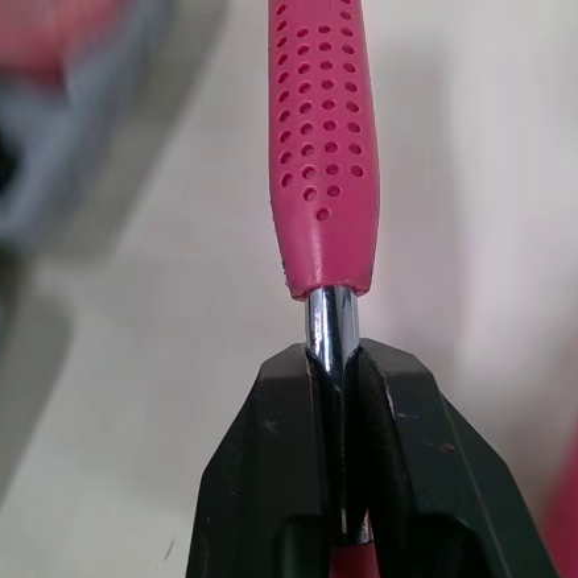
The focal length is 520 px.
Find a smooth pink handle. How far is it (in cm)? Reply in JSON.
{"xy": [325, 164], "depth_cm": 10.1}
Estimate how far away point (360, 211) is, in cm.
9.9
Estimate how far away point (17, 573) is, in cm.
12.0
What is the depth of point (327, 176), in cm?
10.0
